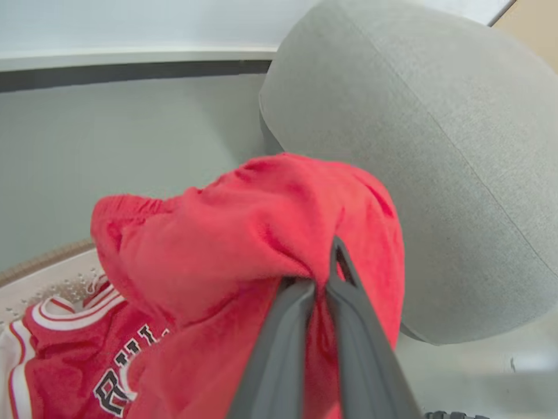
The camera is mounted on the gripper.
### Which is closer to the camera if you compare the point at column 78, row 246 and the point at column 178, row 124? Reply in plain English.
The point at column 78, row 246 is closer.

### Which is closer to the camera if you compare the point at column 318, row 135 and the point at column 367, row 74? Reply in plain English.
The point at column 367, row 74 is closer.

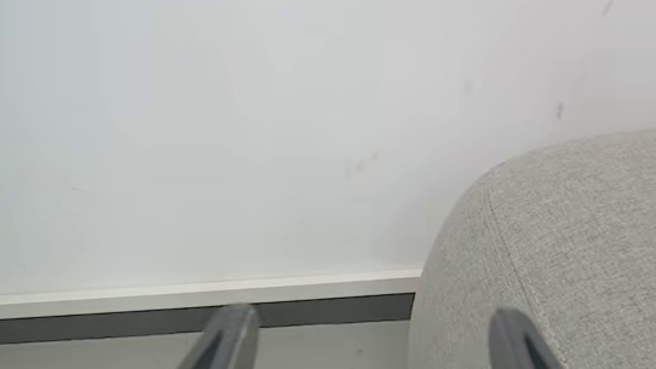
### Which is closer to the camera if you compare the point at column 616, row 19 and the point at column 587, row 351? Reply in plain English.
The point at column 587, row 351 is closer.

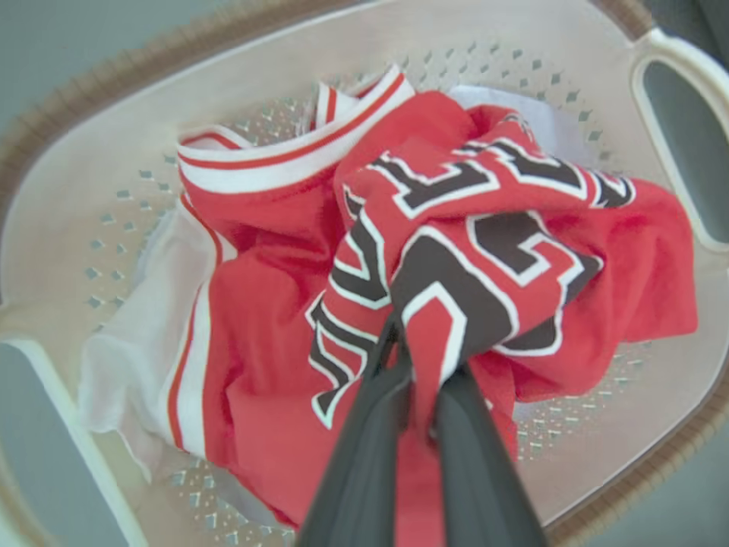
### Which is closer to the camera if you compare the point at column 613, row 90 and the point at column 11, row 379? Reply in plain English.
The point at column 613, row 90 is closer.

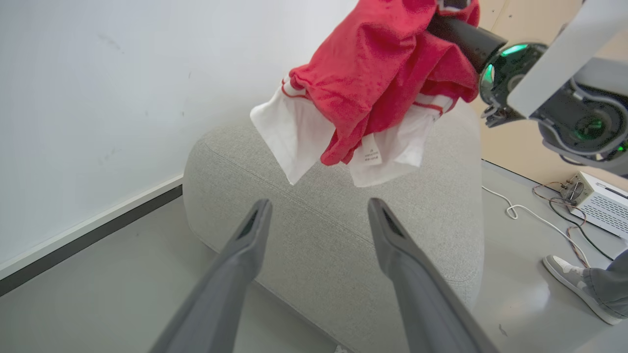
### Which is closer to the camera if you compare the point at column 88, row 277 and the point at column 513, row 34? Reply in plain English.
The point at column 88, row 277 is closer.

